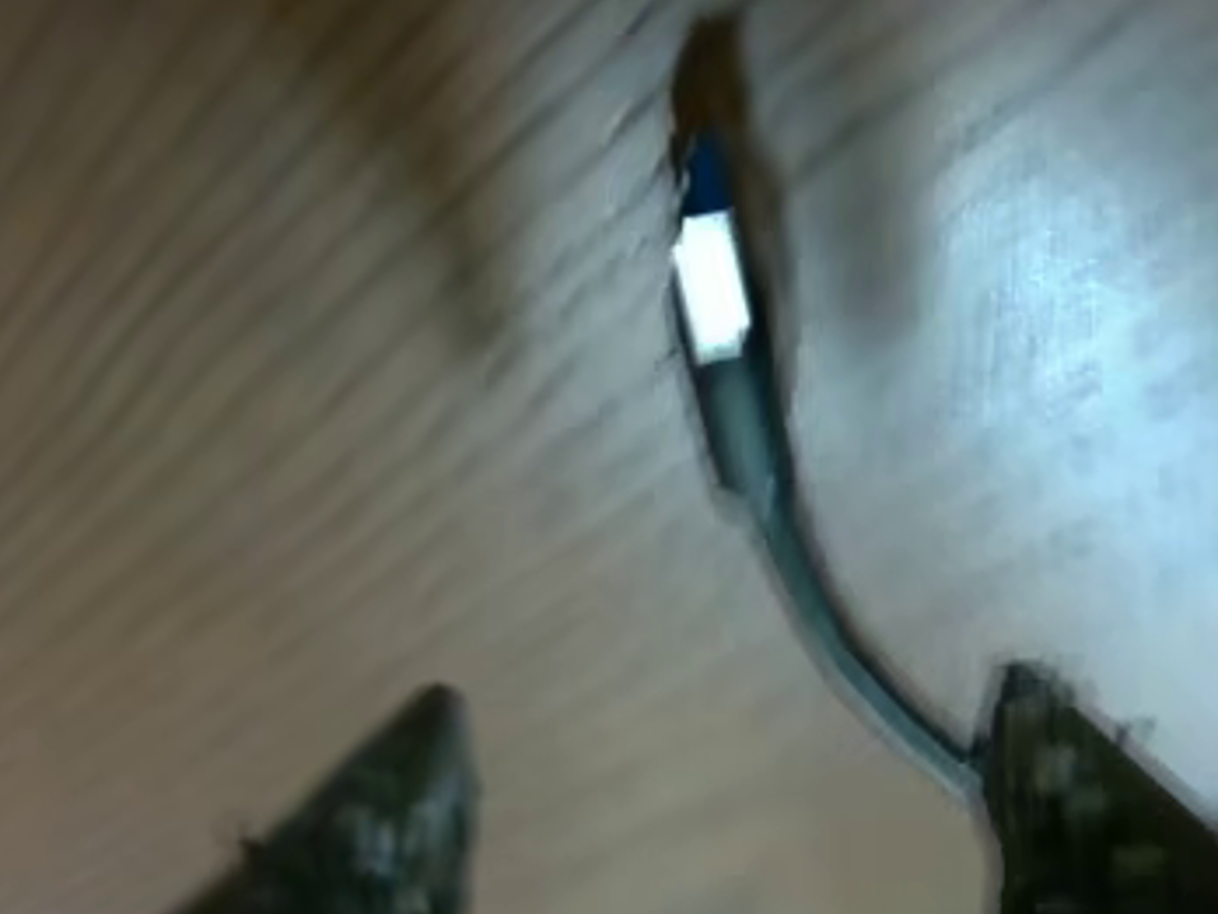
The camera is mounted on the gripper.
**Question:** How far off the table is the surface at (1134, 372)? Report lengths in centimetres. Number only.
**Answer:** 0.0

